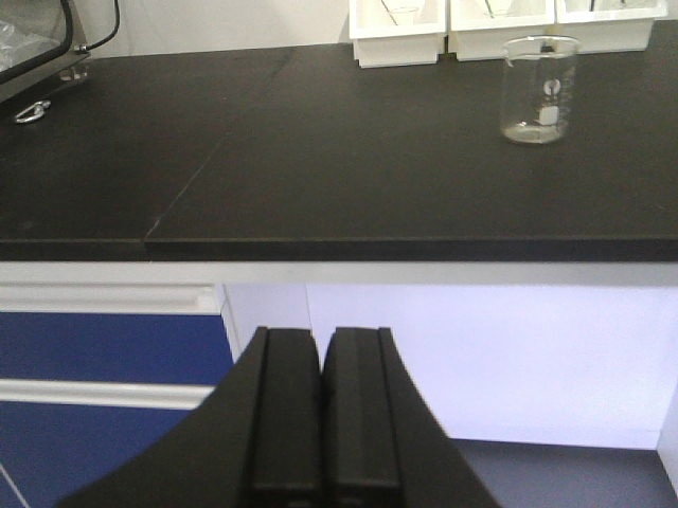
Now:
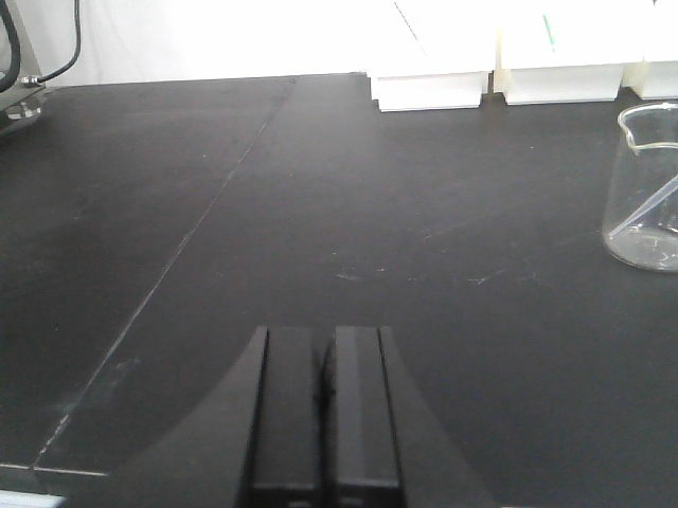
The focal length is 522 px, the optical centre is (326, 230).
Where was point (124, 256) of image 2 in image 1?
[177, 154]
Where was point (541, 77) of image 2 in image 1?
[483, 38]
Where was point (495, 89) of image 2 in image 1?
[449, 50]
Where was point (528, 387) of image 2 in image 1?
[434, 196]
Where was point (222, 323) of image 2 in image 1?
[250, 181]
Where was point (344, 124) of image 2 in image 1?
[333, 77]
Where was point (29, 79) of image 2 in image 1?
[79, 47]
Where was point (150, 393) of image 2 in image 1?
[209, 210]
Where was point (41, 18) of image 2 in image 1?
[84, 0]
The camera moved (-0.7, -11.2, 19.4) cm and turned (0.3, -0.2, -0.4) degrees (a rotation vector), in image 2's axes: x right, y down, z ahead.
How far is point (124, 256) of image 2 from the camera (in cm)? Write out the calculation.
Match in image 1: (177, 154)
Lens distortion: small
Without the rotation = (177, 154) rotated by (-0.3, 0.2, 0.4) degrees = (180, 156)
Disparity in y = 156 - 256 = -100 px
Pixels from centre = 156 - 230 = -74 px
Depth = (focal length · move down - pixels from centre · move ahead) / disparity = (522 · (-11.2) - (-74) · 19.4) / (-100) = (-5846.4 - (-1435.6)) / (-100) = -4410.8 / (-100) = 44.1 cm
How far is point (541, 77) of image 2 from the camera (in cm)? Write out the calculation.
Match in image 1: (483, 38)
Lens distortion: small
Without the rotation = (483, 38) rotated by (-0.3, 0.2, 0.4) degrees = (486, 42)
Disparity in x = 486 - 541 = -55 px
Pixels from centre = 486 - 326 = 160 px
Depth = (focal length · move right - pixels from centre · move ahead) / disparity = (522 · (-0.7) - 160 · 19.4) / (-55) = (-365.4 - 3104) / (-55) = -3469.4 / (-55) = 63.1 cm
